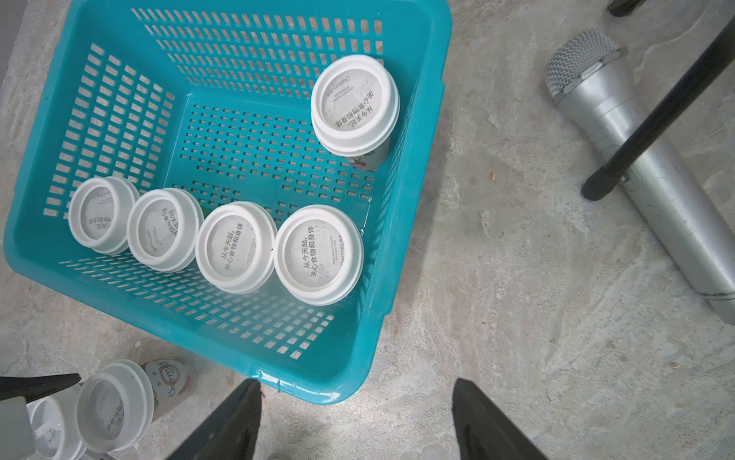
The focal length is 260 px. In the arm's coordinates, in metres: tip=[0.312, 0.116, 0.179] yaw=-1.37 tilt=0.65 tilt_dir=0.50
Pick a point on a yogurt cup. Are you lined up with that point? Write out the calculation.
Yogurt cup: pixel (356, 101)
Going straight down, the gripper lands at: (395, 324)
Error right in the image ≈ -0.024 m
Error up in the image ≈ 0.175 m
Image right, in the arm's axes = (cos(yaw), sin(yaw)) = (cos(-1.37), sin(-1.37)) = (0.199, -0.980)
Image up, in the arm's axes = (-sin(yaw), cos(yaw)) = (0.980, 0.199)
Move = error right × image right + error up × image up = -0.024 × (0.199, -0.980) + 0.175 × (0.980, 0.199) = (0.167, 0.058) m
Target = tip + move = (0.312, 0.116) + (0.167, 0.058) = (0.479, 0.174) m
Distance to move = √(0.167² + 0.058²) = 0.177 m
Lined up (within 0.02 m)? 0.177 ≥ 0.02, so no
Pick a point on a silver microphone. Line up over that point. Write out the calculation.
Silver microphone: pixel (590, 85)
Going straight down, the gripper lands at: (395, 324)
Error right in the image ≈ 0.158 m
Error up in the image ≈ 0.181 m
Image right, in the arm's axes = (cos(yaw), sin(yaw)) = (cos(-1.37), sin(-1.37)) = (0.199, -0.980)
Image up, in the arm's axes = (-sin(yaw), cos(yaw)) = (0.980, 0.199)
Move = error right × image right + error up × image up = 0.158 × (0.199, -0.980) + 0.181 × (0.980, 0.199) = (0.209, -0.119) m
Target = tip + move = (0.312, 0.116) + (0.209, -0.119) = (0.521, -0.003) m
Distance to move = √(0.209² + (-0.119)²) = 0.241 m
Lined up before moving (within 0.02 m)? 0.241 ≥ 0.02, so no
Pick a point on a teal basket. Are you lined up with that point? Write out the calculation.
Teal basket: pixel (177, 91)
Going straight down, the gripper lands at: (395, 324)
Error right in the image ≈ -0.270 m
Error up in the image ≈ 0.262 m
Image right, in the arm's axes = (cos(yaw), sin(yaw)) = (cos(-1.37), sin(-1.37)) = (0.199, -0.980)
Image up, in the arm's axes = (-sin(yaw), cos(yaw)) = (0.980, 0.199)
Move = error right × image right + error up × image up = -0.270 × (0.199, -0.980) + 0.262 × (0.980, 0.199) = (0.203, 0.317) m
Target = tip + move = (0.312, 0.116) + (0.203, 0.317) = (0.515, 0.433) m
Distance to move = √(0.203² + 0.317²) = 0.376 m
Lined up (within 0.02 m)? 0.376 ≥ 0.02, so no
